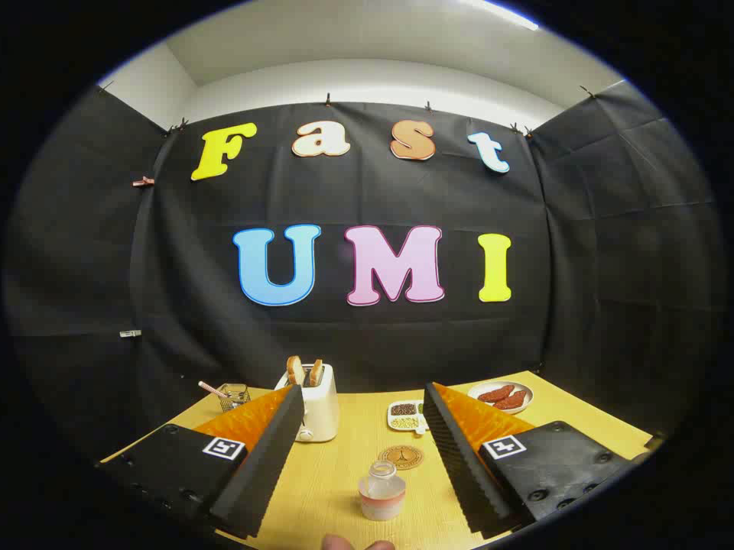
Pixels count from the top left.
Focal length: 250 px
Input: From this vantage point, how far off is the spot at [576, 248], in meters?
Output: 0.836
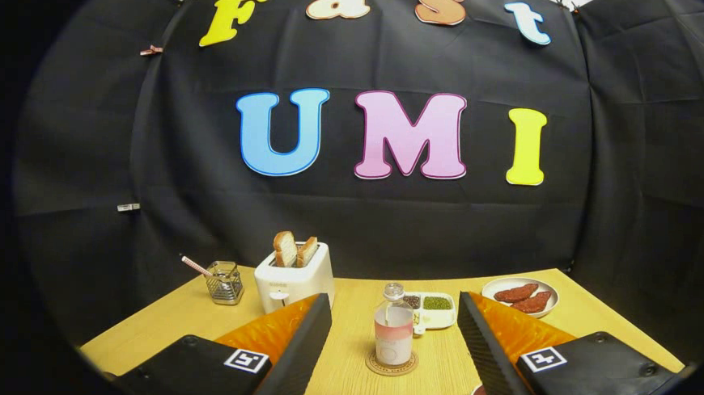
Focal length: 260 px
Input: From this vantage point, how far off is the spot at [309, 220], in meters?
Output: 0.801
